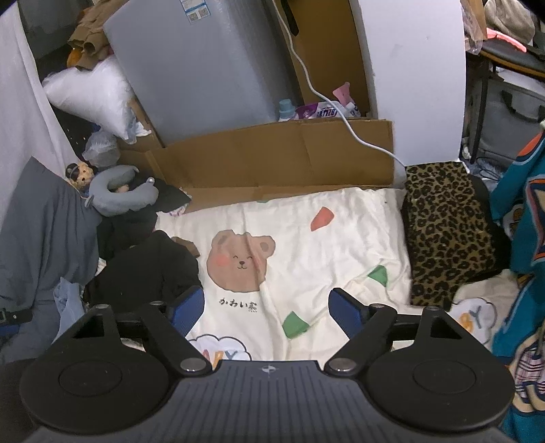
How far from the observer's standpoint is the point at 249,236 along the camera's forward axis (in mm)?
694

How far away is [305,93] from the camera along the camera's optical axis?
2.778 feet

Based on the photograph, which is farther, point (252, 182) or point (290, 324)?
point (252, 182)

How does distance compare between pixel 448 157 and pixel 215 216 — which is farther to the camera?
pixel 215 216

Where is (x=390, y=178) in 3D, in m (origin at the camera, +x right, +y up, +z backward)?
(0.348, 0.153, -0.657)

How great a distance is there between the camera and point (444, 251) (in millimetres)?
431

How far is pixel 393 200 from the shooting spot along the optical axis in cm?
61.7

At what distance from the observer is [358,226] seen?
24.09 inches

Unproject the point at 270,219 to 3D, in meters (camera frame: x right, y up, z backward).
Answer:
(0.007, 0.035, -0.724)

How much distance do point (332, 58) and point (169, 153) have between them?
2.265ft

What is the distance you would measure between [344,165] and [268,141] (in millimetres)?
229

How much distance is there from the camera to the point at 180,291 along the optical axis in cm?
58.9

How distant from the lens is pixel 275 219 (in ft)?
2.36

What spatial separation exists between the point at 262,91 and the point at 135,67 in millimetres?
461

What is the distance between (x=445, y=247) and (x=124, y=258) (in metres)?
0.84

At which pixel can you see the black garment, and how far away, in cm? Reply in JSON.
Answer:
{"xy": [146, 269], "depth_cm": 61.5}

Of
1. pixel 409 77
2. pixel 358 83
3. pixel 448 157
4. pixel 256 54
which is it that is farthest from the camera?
pixel 358 83

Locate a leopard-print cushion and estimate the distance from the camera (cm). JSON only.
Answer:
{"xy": [450, 231], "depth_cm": 43.6}

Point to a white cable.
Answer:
[341,115]

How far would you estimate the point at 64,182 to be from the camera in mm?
721
